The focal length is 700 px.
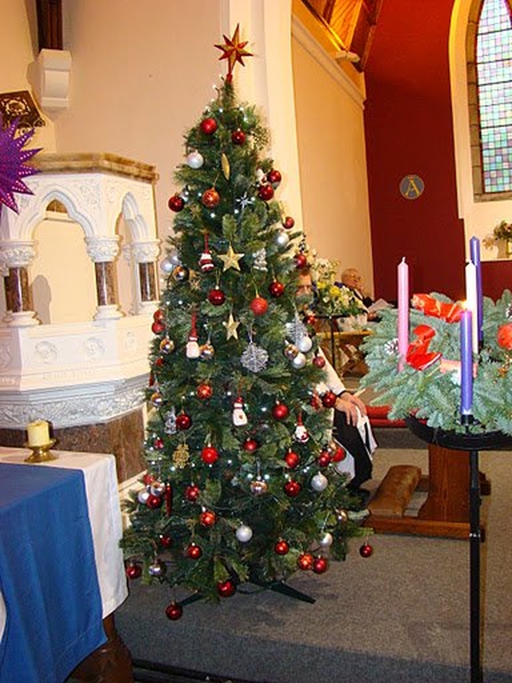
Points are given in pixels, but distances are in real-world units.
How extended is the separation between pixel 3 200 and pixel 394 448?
136 inches

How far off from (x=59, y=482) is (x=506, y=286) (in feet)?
31.1

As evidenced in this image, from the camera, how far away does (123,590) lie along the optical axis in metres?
2.32

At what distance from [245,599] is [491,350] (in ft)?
4.54

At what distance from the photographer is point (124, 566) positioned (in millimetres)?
2482

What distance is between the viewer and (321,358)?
106 inches

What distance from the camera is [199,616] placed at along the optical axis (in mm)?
2521

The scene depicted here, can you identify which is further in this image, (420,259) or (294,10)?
(420,259)

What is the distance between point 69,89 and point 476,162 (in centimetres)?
810

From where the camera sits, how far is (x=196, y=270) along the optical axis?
2488 millimetres

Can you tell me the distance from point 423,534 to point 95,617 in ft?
5.32

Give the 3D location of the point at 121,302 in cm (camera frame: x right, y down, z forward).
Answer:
(-93, -27, 478)

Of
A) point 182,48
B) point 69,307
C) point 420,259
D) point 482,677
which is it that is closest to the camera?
point 482,677

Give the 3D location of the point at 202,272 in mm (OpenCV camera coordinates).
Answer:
(-191, -243, 2459)

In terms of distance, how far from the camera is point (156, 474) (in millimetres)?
2543

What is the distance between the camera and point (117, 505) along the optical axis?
2.33m

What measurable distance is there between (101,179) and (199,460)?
1.25m

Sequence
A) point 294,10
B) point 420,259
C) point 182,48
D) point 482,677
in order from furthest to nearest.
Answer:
point 420,259 → point 294,10 → point 182,48 → point 482,677

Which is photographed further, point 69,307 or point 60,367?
point 69,307

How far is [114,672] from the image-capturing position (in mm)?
2293

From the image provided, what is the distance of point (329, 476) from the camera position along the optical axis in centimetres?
267

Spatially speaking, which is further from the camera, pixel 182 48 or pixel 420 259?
pixel 420 259

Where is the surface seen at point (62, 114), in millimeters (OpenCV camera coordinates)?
(-1369, -1610, 4926)
